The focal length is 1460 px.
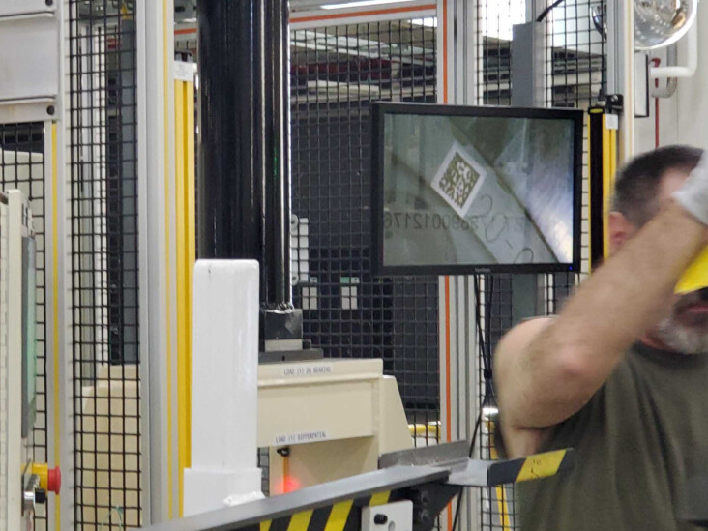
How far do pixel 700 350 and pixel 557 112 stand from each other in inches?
68.1

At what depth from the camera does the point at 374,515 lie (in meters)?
1.72

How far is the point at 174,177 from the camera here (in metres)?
3.02

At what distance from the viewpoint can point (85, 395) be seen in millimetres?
3282

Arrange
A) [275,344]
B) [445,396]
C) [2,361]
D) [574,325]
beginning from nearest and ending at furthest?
[574,325], [2,361], [275,344], [445,396]

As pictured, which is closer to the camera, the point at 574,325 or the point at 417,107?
the point at 574,325

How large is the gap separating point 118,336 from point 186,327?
30 centimetres

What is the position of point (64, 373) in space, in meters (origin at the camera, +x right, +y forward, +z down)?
(-0.62, 3.10, 0.23)

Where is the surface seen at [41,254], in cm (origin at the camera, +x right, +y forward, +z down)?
(-69, 318, -2)

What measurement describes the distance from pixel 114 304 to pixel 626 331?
4.67 ft

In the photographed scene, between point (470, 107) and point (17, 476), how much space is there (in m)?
1.59

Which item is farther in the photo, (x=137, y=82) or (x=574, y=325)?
(x=137, y=82)

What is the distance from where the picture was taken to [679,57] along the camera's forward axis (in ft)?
25.1

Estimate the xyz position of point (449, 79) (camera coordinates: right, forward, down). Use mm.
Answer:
(323, 5076, -636)

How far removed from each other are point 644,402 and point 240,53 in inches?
63.7

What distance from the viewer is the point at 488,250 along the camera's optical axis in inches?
154

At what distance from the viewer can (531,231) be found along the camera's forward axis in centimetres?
400

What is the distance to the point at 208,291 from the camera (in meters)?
2.02

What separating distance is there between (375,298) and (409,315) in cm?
16

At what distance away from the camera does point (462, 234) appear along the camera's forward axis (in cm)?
385

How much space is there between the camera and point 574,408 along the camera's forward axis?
89.7 inches

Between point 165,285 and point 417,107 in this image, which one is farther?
point 417,107

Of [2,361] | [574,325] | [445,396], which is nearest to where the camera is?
[574,325]
